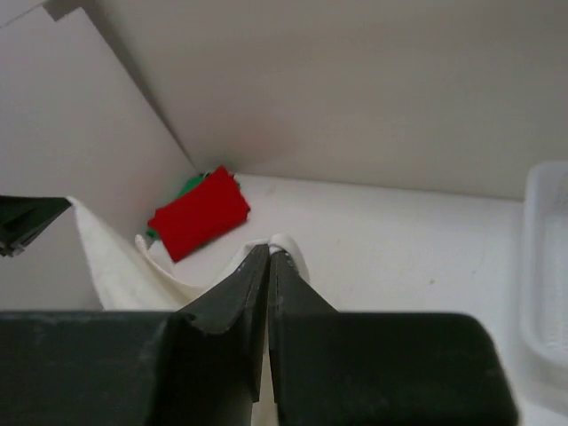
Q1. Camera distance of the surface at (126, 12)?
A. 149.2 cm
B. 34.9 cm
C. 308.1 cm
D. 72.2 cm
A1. D

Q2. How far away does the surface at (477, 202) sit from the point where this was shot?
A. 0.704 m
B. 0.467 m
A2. A

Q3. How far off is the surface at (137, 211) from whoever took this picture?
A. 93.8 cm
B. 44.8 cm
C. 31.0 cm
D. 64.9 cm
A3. A

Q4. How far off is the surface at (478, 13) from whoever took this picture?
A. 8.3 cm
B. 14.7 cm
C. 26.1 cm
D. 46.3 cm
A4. D

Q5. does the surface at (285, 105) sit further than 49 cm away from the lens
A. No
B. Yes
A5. B

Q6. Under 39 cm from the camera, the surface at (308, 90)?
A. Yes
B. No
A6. B

